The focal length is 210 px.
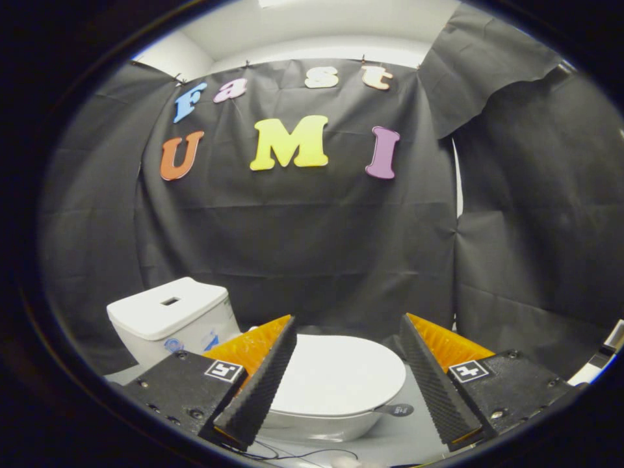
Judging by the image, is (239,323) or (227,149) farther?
(239,323)

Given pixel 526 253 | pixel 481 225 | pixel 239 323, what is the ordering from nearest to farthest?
1. pixel 526 253
2. pixel 481 225
3. pixel 239 323

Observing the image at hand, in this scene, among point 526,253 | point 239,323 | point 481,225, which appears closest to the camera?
point 526,253

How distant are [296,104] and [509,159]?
1.076 m

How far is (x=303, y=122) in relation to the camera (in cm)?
95.4

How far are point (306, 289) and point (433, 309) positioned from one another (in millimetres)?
703

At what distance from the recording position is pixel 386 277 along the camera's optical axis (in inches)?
40.94

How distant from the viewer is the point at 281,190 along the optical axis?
3.339 ft

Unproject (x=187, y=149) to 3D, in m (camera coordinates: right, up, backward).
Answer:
(-0.790, 0.575, -0.997)

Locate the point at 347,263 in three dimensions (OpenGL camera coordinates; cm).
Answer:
(17.9, -17.5, -105.8)

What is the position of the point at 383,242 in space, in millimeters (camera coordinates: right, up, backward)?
(364, -51, -1023)

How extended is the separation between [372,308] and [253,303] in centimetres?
68.3

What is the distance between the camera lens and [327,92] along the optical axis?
3.029 ft

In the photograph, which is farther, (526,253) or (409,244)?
(409,244)

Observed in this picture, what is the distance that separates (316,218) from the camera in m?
1.031

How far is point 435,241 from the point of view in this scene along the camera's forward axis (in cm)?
91.1

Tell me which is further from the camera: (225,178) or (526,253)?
(225,178)

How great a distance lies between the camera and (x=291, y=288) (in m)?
1.105

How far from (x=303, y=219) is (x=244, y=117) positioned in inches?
30.29

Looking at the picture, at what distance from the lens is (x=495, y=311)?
0.551 metres

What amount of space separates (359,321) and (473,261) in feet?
2.411

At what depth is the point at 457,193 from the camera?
836mm

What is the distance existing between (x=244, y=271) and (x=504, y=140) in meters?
1.403
